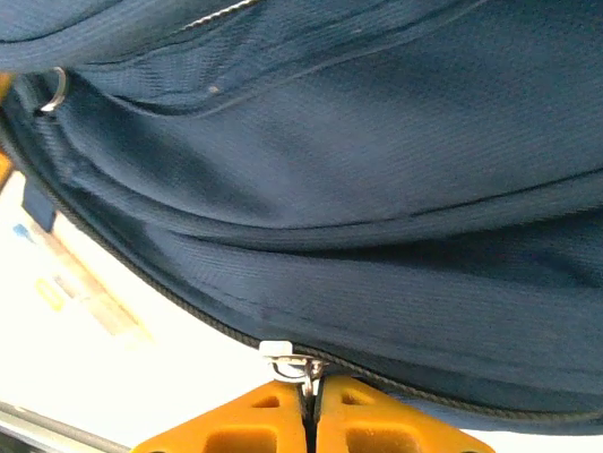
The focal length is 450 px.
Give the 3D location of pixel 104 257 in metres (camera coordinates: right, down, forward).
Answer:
(-0.111, 0.018, 0.252)

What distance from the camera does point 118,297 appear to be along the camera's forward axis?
25.5cm

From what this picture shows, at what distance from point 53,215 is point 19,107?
0.116 m

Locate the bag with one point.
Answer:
[405,140]

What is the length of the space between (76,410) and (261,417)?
29.2cm

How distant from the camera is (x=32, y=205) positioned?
26.0 centimetres

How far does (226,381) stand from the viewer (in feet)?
0.774

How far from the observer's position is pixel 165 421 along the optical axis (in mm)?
267

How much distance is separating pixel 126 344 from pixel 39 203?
0.311 feet

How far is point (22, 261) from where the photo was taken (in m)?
0.281

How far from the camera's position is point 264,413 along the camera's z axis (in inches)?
2.91

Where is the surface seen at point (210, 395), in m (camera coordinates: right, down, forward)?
(-0.050, 0.094, 0.245)

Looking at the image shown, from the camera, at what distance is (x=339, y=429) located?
6.8 cm

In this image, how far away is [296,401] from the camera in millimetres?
79
